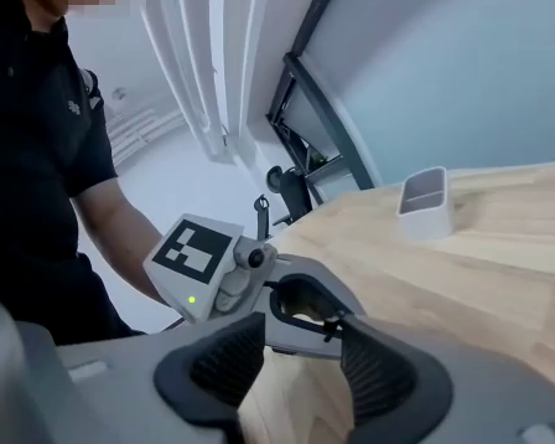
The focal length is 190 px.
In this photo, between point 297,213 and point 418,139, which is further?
point 297,213

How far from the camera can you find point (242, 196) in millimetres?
2958

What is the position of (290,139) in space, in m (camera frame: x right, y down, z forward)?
(0.141, -0.989, 2.127)

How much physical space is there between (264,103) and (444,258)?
2.073m

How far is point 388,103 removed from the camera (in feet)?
2.724

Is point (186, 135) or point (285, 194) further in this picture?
point (186, 135)

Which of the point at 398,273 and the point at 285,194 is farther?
the point at 285,194

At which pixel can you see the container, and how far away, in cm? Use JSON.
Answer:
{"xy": [424, 202], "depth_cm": 29.5}

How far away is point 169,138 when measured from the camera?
2749mm

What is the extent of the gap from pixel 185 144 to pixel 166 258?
10.756 ft

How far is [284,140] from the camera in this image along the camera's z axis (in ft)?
7.100

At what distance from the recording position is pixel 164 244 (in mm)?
149

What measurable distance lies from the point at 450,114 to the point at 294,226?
99.3 cm

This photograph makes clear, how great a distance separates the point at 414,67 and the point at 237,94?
1652mm

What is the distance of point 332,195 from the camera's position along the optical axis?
206.4 cm

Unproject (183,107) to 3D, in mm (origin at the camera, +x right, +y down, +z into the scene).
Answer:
(-866, -1023, 1472)

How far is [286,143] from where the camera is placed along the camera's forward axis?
2157mm

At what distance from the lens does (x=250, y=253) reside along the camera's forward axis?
0.530 ft
